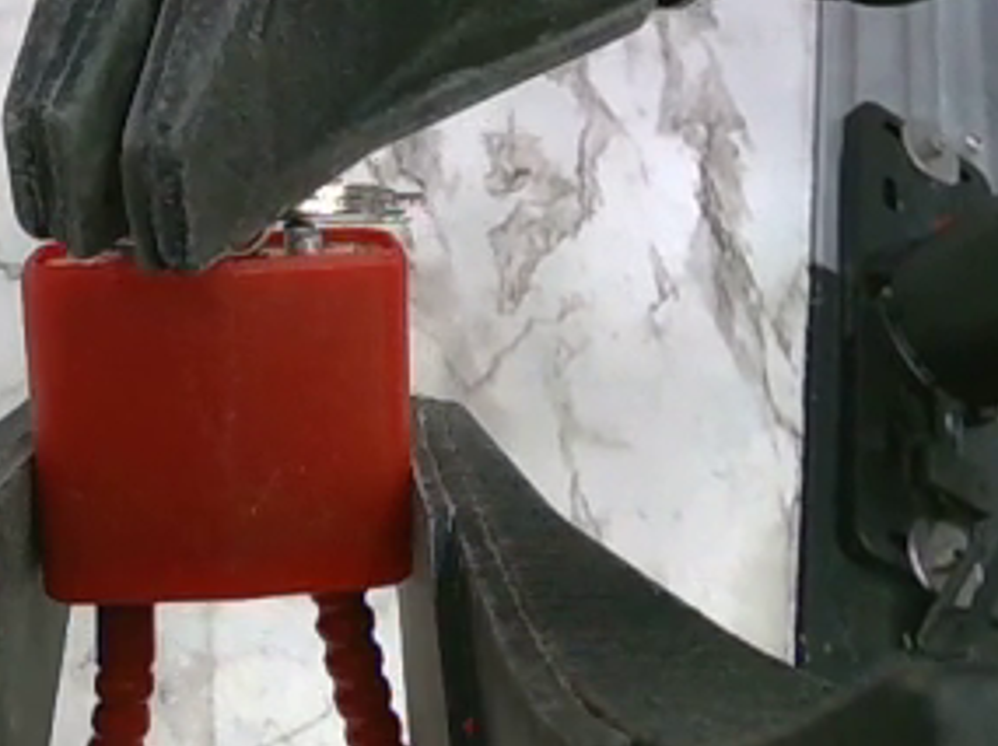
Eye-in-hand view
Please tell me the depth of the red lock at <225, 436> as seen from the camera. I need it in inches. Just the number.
4.6
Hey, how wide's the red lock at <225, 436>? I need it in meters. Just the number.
0.032
